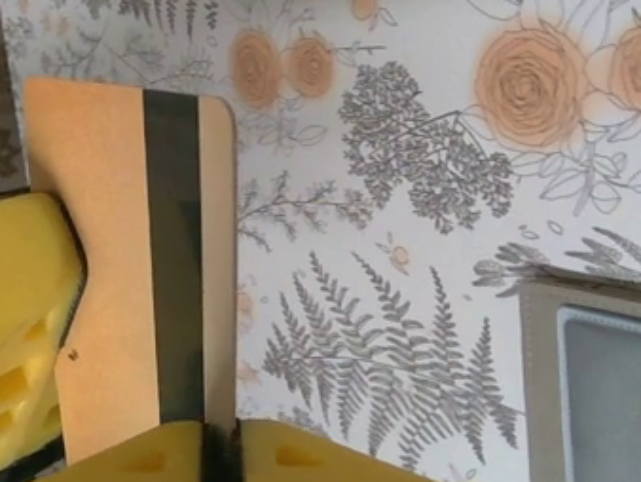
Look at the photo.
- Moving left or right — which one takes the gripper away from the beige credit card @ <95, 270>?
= right
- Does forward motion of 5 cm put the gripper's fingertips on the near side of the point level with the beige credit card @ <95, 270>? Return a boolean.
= false
